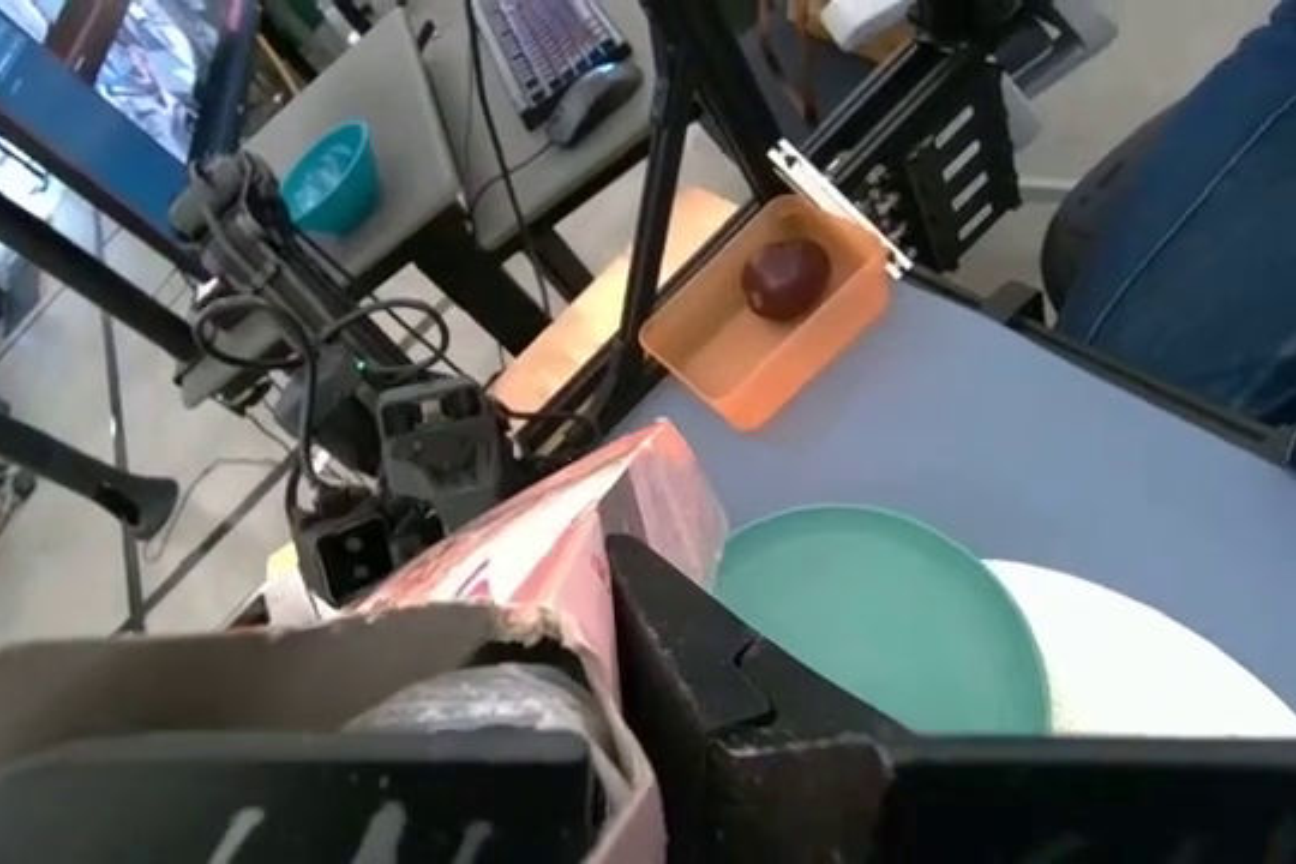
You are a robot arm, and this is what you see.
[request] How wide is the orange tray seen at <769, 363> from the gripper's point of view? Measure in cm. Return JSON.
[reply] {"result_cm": 19.5}
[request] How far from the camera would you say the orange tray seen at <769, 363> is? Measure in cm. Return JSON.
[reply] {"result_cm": 63.1}
